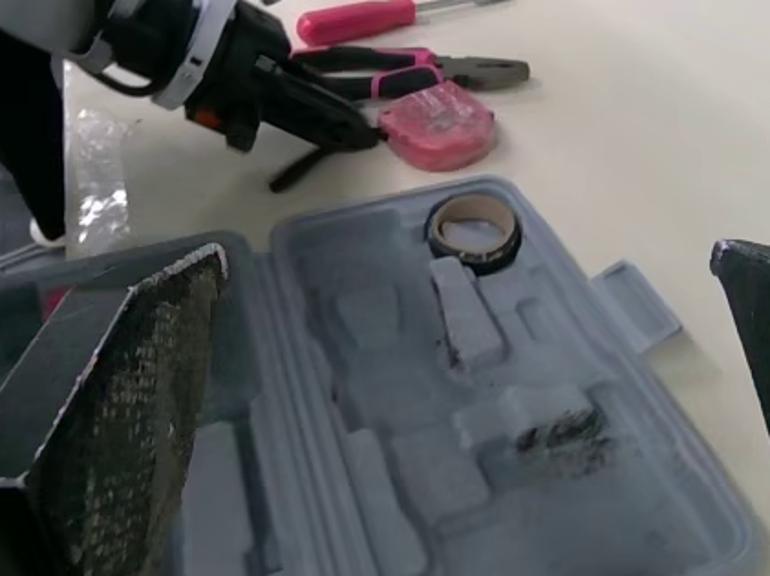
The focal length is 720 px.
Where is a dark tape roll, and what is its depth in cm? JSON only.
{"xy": [470, 205], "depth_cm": 34.2}
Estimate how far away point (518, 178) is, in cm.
37.4
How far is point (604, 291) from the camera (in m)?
0.300
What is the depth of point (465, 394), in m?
0.268
